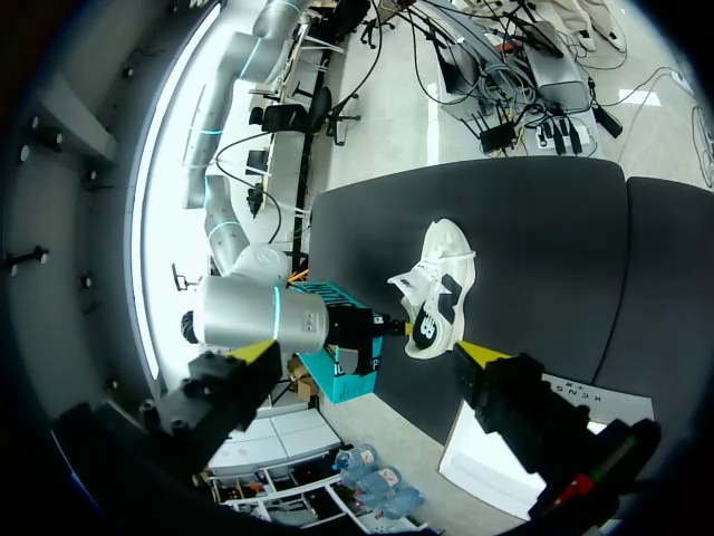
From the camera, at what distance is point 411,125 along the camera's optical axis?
1571 millimetres

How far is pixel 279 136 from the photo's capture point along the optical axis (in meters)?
3.072

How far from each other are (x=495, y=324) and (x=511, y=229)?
184 millimetres

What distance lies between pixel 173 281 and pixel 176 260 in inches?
12.06

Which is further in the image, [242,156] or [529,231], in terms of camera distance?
[242,156]

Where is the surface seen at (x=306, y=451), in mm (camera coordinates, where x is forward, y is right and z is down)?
(2170, -704, 2371)

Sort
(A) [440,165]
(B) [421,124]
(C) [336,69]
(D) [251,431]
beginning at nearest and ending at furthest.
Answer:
1. (A) [440,165]
2. (B) [421,124]
3. (D) [251,431]
4. (C) [336,69]

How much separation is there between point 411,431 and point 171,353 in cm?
347.7

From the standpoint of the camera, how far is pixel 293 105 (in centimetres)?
220.7

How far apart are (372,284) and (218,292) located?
0.525 m

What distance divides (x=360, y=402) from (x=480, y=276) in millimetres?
2274

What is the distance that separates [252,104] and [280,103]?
612 millimetres

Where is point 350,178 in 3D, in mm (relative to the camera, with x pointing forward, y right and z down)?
(2327, -120, -872)

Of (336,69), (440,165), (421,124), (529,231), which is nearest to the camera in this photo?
(529,231)

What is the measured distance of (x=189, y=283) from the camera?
80.61 inches

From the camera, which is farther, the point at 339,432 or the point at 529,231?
the point at 339,432

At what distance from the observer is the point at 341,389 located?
24.95 inches

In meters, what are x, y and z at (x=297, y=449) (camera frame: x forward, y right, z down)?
(2.176, -0.820, 2.355)

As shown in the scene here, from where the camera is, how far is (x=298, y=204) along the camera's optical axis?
342.0 cm

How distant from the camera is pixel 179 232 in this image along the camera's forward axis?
246.2 cm

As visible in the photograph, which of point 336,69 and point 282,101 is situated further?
point 336,69

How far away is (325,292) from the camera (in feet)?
2.757

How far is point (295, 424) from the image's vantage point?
265.8 centimetres
